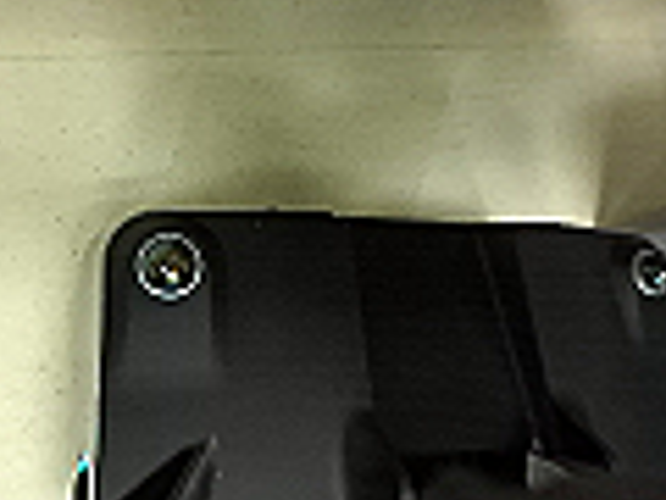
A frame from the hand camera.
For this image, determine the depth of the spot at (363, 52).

Around 93.3 cm

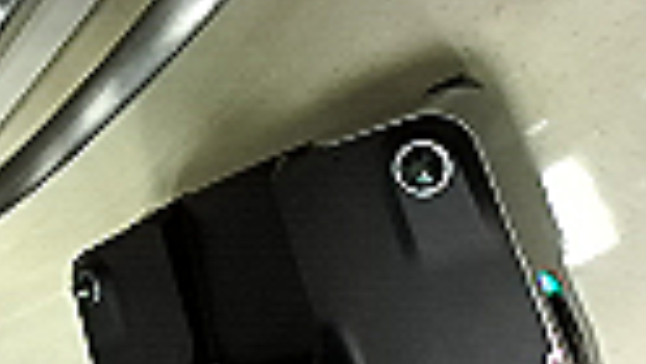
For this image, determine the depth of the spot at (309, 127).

Around 85.1 cm

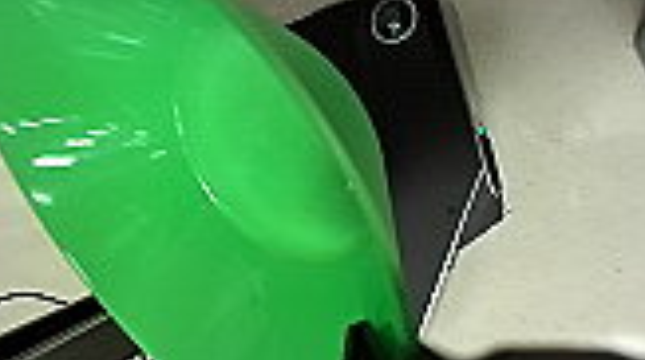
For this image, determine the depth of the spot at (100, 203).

Around 19.4 cm

